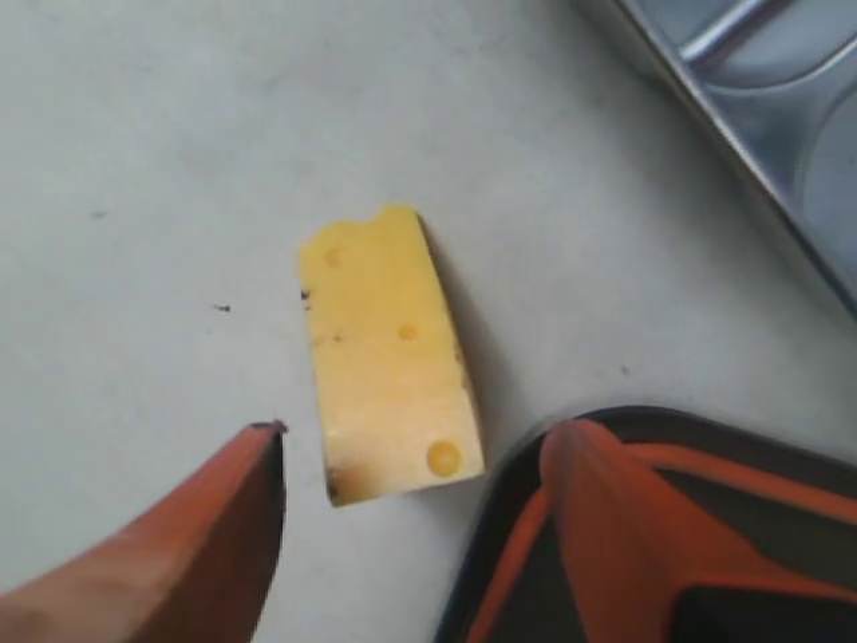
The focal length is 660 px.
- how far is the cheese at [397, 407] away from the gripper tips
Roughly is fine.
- About 1 in.
